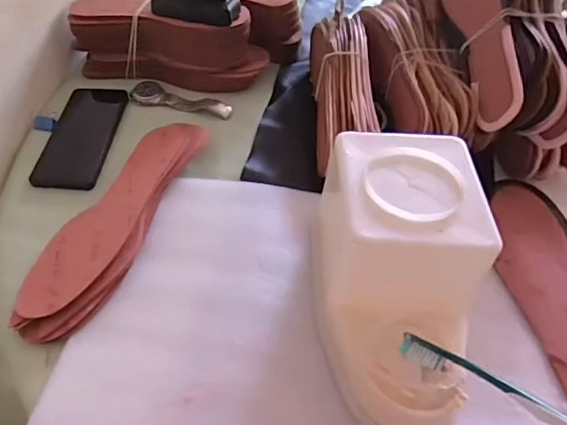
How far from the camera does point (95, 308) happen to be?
1.367 ft

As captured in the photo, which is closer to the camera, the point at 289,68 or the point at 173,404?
the point at 173,404

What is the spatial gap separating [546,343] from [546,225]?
0.118 m

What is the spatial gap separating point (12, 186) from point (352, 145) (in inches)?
14.76

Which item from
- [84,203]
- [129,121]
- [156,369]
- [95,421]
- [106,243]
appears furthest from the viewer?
[129,121]

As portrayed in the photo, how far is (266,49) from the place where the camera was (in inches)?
25.29

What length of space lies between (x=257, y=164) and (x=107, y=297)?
0.216 metres

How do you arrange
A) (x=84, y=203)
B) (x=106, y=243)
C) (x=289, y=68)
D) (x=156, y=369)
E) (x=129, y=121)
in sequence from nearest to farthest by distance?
(x=156, y=369), (x=106, y=243), (x=84, y=203), (x=129, y=121), (x=289, y=68)

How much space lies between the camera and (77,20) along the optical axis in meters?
0.600

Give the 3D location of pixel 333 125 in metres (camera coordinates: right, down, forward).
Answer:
(0.048, -0.088, 0.514)

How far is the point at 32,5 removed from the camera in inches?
21.52

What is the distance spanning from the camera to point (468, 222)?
35.7 cm

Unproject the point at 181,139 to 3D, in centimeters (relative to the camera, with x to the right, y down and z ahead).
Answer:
(-11.0, -7.9, 52.5)

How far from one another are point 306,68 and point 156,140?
247mm

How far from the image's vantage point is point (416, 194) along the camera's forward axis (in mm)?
369

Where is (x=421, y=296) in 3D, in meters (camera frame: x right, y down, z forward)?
(0.090, 0.056, 0.366)

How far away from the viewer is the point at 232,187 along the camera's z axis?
490mm

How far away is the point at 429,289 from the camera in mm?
364

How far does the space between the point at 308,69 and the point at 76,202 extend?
0.347m

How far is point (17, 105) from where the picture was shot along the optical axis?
556 millimetres

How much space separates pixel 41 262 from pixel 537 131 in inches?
18.60

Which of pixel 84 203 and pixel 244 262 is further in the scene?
pixel 84 203

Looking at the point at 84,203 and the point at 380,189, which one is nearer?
the point at 380,189
